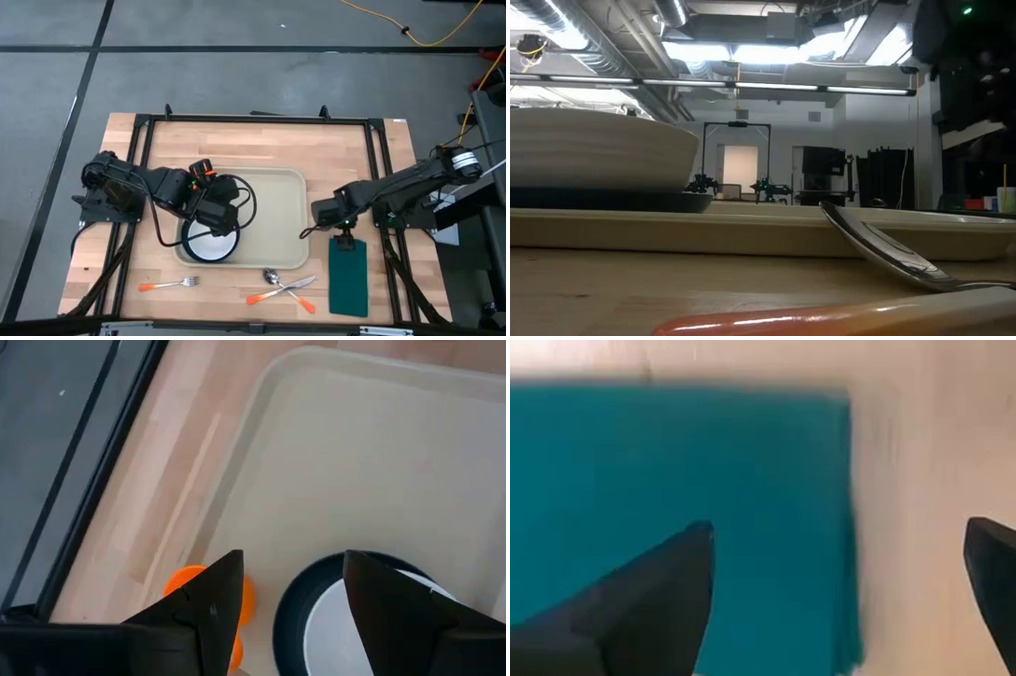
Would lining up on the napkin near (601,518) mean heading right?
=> No.
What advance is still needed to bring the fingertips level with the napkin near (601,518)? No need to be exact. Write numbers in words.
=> Seven centimetres.
